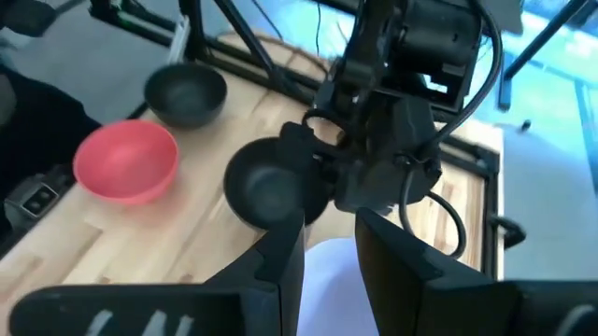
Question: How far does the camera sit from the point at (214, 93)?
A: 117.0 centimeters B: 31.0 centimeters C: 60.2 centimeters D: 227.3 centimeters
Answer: C

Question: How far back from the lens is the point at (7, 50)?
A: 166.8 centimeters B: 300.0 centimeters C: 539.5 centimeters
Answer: A

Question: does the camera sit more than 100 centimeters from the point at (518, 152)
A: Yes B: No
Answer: A

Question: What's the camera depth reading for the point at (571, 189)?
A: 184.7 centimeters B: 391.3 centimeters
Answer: A

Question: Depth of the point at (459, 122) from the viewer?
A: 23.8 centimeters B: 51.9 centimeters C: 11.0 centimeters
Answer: A

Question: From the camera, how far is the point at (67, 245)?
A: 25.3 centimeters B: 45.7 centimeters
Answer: B

